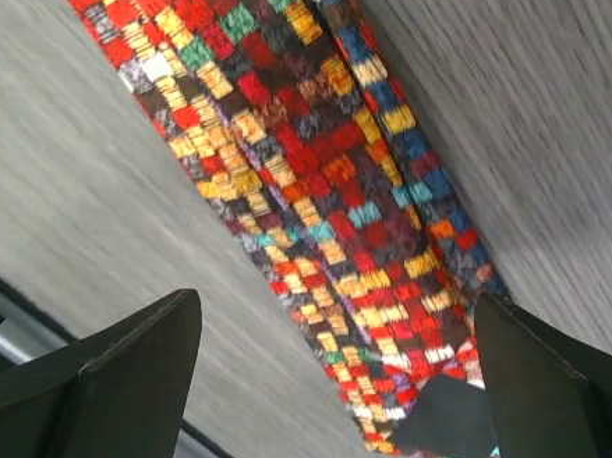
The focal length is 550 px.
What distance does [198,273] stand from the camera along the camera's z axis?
0.198m

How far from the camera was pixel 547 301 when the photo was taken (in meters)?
0.168

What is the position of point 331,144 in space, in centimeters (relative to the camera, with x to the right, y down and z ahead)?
(0.7, -2.2, 14.4)

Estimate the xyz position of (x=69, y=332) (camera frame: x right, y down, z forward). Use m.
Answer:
(-0.101, 0.044, 0.240)

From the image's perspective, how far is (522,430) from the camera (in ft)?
0.352

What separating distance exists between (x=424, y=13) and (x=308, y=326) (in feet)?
0.360

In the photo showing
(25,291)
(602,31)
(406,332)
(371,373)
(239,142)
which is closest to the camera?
(602,31)

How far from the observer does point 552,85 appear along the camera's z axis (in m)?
0.129

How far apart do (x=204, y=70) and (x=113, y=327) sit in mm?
67

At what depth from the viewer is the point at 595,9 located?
11.7 cm

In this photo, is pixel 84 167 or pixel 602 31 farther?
pixel 84 167

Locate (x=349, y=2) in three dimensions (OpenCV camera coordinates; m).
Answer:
(0.010, -0.052, 0.125)

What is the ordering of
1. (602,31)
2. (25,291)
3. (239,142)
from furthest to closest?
(25,291), (239,142), (602,31)

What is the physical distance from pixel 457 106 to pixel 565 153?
0.031m

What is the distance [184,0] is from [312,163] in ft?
0.164

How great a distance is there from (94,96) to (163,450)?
100mm

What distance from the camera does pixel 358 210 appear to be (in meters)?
0.153

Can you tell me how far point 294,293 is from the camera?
18.2 cm

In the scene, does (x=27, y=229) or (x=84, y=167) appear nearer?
(x=84, y=167)

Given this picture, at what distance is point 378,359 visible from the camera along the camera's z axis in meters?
0.185

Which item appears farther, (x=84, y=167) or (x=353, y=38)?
(x=84, y=167)

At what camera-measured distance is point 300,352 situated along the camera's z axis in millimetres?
213

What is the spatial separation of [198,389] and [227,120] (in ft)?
0.471
